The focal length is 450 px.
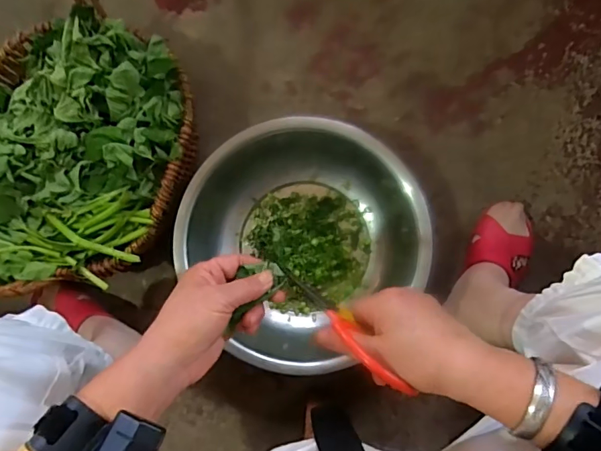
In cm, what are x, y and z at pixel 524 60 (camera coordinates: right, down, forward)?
(36.9, -27.2, 73.8)

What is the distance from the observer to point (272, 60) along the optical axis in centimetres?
78.0

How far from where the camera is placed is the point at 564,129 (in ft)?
2.38

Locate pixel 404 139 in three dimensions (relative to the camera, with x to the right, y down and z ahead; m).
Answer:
(0.173, -0.142, 0.742)

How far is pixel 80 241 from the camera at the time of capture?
0.61 metres

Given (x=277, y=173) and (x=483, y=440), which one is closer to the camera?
(x=483, y=440)

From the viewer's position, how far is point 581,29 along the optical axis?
2.431 ft

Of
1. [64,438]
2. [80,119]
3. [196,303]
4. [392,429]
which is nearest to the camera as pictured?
[64,438]

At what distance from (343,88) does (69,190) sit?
0.46m

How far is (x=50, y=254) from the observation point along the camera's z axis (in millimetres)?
621

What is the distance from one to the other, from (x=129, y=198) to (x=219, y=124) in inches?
8.16

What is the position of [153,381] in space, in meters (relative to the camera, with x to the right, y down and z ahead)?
(-0.106, 0.112, 0.321)

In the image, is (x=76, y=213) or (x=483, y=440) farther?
(x=76, y=213)

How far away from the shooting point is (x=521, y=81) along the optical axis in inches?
28.86

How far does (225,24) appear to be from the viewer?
787mm

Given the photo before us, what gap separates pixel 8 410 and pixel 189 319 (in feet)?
0.51

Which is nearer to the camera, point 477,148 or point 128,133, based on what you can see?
point 128,133

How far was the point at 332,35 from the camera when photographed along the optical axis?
0.77 metres

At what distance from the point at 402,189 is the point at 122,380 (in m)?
0.46

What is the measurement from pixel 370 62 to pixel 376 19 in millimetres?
75

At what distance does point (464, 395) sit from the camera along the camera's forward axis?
308mm

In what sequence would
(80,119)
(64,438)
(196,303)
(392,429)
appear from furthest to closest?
(392,429)
(80,119)
(196,303)
(64,438)

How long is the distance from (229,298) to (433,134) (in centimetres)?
51.2
